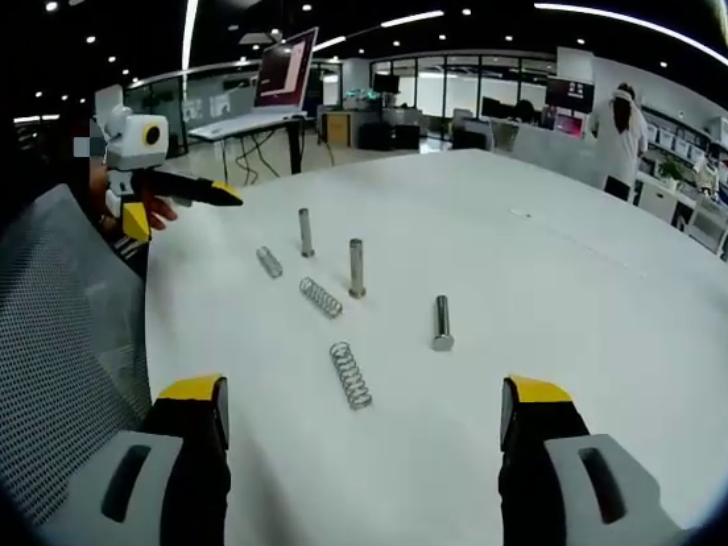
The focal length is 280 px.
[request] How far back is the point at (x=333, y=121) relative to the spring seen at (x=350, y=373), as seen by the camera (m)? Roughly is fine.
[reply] 4.17 metres
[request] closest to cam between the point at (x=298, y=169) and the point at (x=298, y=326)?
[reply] the point at (x=298, y=326)
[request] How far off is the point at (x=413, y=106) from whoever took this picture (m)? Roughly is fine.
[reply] 4.76 metres
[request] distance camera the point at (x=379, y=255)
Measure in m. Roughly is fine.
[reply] 0.34 metres
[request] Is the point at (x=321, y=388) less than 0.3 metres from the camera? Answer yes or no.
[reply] yes
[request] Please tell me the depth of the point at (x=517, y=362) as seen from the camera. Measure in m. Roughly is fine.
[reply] 0.19 metres
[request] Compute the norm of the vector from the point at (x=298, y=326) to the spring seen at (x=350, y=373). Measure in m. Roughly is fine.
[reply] 0.07 metres
